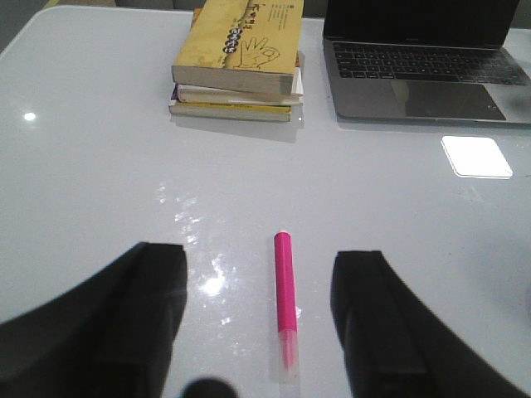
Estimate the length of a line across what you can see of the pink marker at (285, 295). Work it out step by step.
Actual size ≈ 12.4 cm
Endpoints: (282, 231), (290, 380)
Size in the image = √((290 − 282)² + (380 − 231)²) = 149 px
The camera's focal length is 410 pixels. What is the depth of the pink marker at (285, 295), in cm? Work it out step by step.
Depth = focal length × actual size ÷ size in the image = 410 × 12.4 ÷ 149 = 34.1 cm
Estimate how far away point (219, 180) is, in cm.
44.3
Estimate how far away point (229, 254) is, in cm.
37.6
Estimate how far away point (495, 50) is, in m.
0.671
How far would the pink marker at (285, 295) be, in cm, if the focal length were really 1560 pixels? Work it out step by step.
Depth = focal length × actual size ÷ size in the image = 1560 × 12.4 ÷ 149 = 129.8 cm
